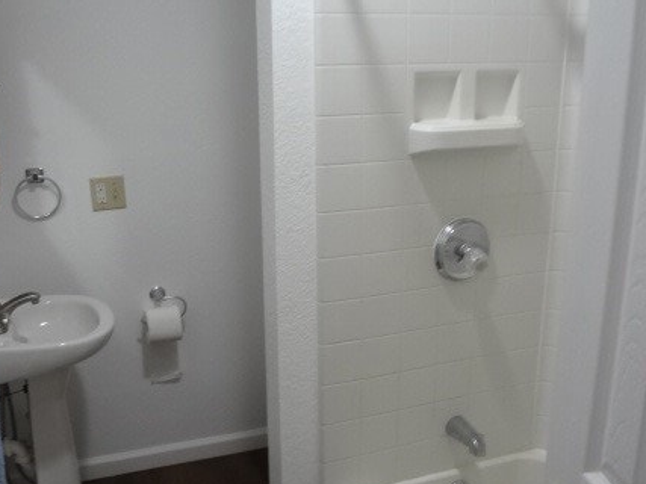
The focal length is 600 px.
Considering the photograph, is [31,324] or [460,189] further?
[31,324]

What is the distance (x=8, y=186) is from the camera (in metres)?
1.96

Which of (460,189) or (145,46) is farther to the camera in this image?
(145,46)

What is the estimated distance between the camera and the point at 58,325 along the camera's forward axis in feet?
6.51

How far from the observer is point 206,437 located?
98.2 inches

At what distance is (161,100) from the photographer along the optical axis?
2090 millimetres

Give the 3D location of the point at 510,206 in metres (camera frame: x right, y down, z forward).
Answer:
(0.51, -0.10, 1.68)

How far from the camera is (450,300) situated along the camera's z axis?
5.57 feet

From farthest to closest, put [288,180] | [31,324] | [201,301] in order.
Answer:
[201,301], [31,324], [288,180]

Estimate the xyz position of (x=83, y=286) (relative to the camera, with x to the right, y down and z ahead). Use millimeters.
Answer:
(-873, 163, 2144)

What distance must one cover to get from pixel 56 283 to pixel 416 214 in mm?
1319

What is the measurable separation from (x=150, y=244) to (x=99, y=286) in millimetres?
243

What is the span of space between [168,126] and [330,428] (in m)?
1.18

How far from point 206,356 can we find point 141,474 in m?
0.55

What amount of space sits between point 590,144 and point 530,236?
3.39 feet

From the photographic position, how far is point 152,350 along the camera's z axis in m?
2.31

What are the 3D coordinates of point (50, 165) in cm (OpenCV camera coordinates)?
(-93, -26, 200)

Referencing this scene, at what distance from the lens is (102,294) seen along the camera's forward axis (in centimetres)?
218

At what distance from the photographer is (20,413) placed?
2164 mm

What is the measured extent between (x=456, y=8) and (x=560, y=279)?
0.81 metres

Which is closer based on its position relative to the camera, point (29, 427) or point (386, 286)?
point (386, 286)

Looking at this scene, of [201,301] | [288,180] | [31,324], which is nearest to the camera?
[288,180]

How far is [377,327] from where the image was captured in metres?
1.63
